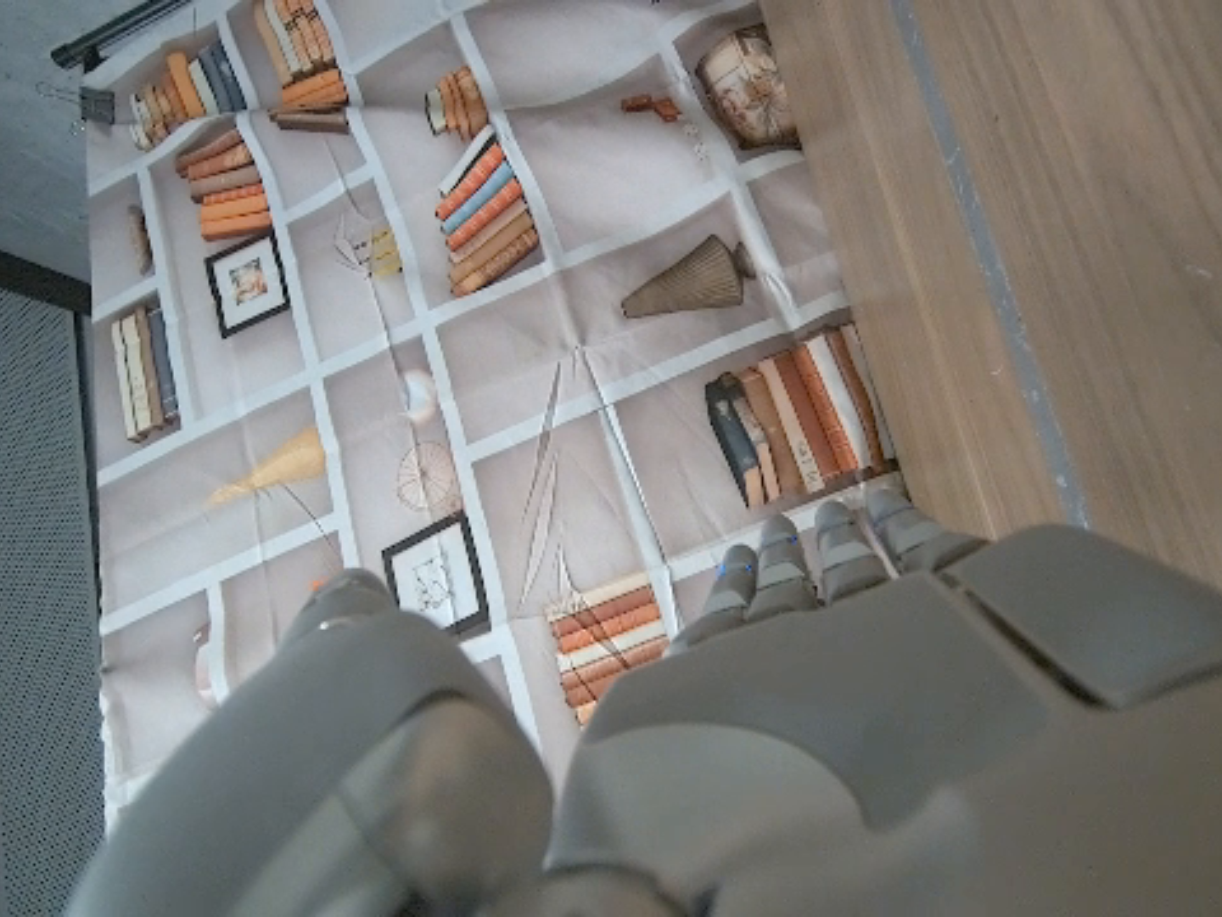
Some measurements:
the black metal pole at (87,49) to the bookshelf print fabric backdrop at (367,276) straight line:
0.59 m.
